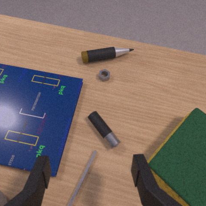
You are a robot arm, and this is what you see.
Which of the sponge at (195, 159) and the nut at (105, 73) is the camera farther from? the nut
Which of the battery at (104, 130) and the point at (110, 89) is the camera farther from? the point at (110, 89)
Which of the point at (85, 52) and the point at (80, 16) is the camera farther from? the point at (80, 16)
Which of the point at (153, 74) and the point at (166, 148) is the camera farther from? the point at (153, 74)
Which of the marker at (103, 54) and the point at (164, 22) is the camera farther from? the point at (164, 22)
